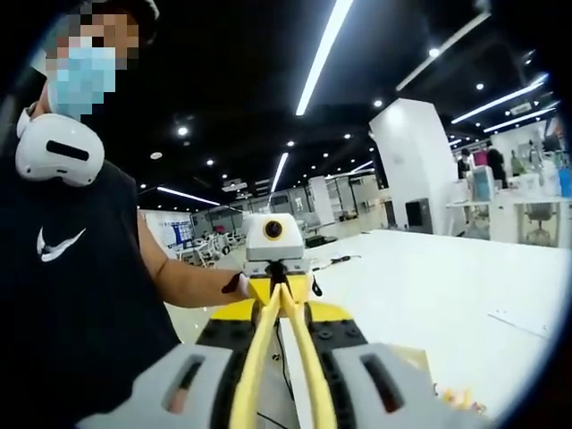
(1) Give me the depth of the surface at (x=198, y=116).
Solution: 223.0 cm
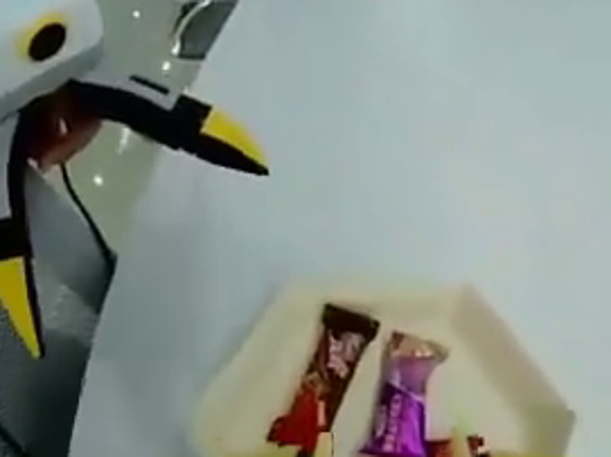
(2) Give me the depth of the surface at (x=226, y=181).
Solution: 40.1 cm
